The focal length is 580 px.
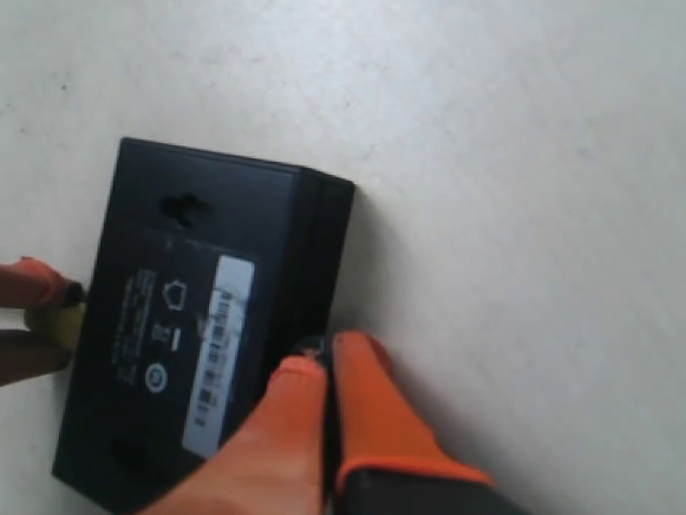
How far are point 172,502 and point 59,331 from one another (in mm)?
103

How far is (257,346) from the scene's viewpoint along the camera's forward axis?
0.342 ft

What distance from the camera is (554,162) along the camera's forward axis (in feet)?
0.351

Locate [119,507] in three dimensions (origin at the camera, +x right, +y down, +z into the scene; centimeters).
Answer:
(-4.5, 5.0, 12.1)

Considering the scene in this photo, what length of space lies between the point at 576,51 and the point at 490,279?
0.045 m

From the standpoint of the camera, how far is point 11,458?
184 millimetres

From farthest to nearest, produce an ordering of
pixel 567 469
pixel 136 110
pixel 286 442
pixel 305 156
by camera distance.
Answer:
pixel 136 110 → pixel 305 156 → pixel 567 469 → pixel 286 442

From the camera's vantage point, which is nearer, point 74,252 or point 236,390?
point 236,390

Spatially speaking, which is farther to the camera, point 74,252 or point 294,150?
point 74,252

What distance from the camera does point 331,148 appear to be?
0.426ft

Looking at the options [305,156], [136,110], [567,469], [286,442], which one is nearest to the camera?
[286,442]

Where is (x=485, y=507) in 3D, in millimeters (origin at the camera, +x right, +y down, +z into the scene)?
(15, 27, 66)

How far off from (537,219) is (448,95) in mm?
31

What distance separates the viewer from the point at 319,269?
115 millimetres

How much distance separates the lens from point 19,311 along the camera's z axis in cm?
17.8

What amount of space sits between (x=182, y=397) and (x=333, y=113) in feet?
0.221

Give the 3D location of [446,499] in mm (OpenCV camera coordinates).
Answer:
(12, 27, 67)

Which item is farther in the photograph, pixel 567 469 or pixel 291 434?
pixel 567 469

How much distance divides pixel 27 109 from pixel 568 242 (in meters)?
0.168

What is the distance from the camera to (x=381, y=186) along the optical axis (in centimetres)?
12.4

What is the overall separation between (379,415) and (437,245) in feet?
0.138

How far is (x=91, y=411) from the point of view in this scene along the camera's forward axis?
124 millimetres

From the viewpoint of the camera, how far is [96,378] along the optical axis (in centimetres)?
12.4
